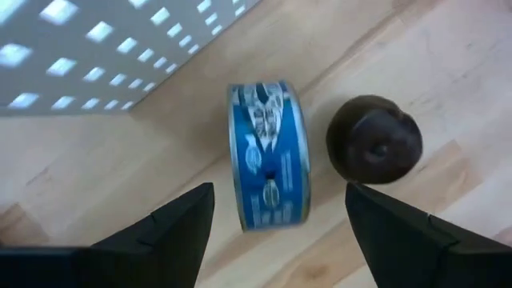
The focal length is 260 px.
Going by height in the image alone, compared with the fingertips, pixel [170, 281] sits lower.
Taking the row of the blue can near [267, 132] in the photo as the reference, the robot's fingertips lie below it.
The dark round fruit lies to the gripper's right.
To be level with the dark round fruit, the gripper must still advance 4 centimetres.
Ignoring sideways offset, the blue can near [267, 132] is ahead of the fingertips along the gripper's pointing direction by 1 centimetre.
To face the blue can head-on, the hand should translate 1 centimetre to the left and 2 centimetres up.
